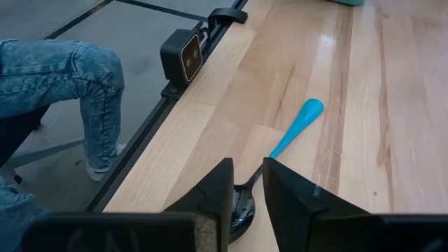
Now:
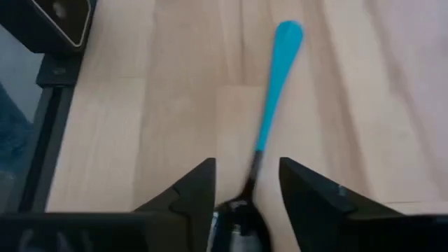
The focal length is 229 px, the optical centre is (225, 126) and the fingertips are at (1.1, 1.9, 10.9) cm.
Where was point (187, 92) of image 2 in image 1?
[235, 121]
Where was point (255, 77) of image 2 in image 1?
[281, 125]
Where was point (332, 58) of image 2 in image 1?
[339, 129]
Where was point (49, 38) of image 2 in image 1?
[177, 73]
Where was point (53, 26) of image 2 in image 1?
[182, 68]
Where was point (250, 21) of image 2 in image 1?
[290, 92]
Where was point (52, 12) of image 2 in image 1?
[185, 62]
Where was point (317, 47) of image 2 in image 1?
[330, 120]
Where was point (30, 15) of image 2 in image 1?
[176, 61]
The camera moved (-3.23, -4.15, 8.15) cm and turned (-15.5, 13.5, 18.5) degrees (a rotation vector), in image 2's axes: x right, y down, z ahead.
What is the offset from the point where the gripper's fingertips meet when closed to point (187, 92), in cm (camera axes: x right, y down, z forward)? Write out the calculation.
In image 1: (235, 121)
Lens distortion: small
Corrected for the turn = (235, 121) rotated by (15.5, -13.5, -18.5) degrees = (168, 63)
Shift in y = 63 - 92 = -29 px
Pixels from centre = 63 - 126 = -63 px
Depth = (focal length × move down - pixels from centre × move ahead) / shift = (229 × (-4.15) - (-63) × 8.15) / (-29) = (-950.35 - (-513.45)) / (-29) = -436.9 / (-29) = 15.1 cm
Right of the camera = (x - centre x) × depth / focal length = (187 - 225) × 15.1 / 229 = -2.5 cm
Down from the camera = (y - centre y) × depth / focal length = (92 - 126) × 15.1 / 229 = -2.2 cm
Offset = (right, down, depth) - fingertips = (-2.5, -2.2, 15.1) - (1.1, 1.9, 10.9) = (-3.6, -4.1, 4.2) cm
Between the fingers? no
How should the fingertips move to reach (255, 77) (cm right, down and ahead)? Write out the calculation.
In image 1: (281, 125)
Lens distortion: small
Corrected for the turn = (281, 125) rotated by (15.5, -13.5, -18.5) degrees = (214, 54)
Shift in x = 214 - 255 = -41 px
Pixels from centre = 214 - 225 = -11 px
Depth = (focal length × move right - pixels from centre × move ahead) / shift = (229 × (-3.23) - (-11) × 8.15) / (-41) = (-739.67 - (-89.65)) / (-41) = -650.02 / (-41) = 15.9 cm
Right of the camera = (x - centre x) × depth / focal length = (255 - 225) × 15.9 / 229 = 2.1 cm
Down from the camera = (y - centre y) × depth / focal length = (77 - 126) × 15.9 / 229 = -3.4 cm
Offset = (right, down, depth) - fingertips = (2.1, -3.4, 15.9) - (1.1, 1.9, 10.9) = (1.0, -5.3, 5.0) cm
Between the fingers? no
